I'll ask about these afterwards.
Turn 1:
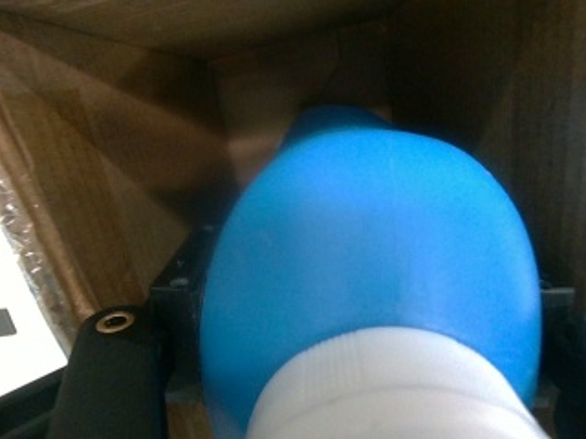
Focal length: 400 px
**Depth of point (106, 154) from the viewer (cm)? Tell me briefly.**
The depth is 9.3 centimetres.

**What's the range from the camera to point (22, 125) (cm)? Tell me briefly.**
Approximately 6.7 centimetres.

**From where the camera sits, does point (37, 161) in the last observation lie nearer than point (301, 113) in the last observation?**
yes

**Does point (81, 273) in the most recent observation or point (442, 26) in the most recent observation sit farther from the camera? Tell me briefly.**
Probably point (442, 26) in the most recent observation.

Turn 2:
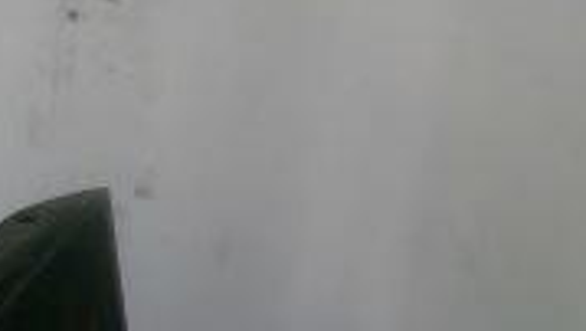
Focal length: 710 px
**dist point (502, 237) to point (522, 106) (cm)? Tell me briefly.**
Around 5.7 centimetres.

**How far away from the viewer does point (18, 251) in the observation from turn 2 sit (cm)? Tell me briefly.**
About 8.2 centimetres from the camera.

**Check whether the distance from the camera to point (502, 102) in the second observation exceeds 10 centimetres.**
yes

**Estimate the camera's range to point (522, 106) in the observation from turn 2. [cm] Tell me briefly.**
29.3 centimetres from the camera.

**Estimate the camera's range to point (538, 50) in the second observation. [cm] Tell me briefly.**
I'd say 28.8 centimetres.

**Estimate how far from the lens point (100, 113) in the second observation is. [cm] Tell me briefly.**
It's 30.0 centimetres away.

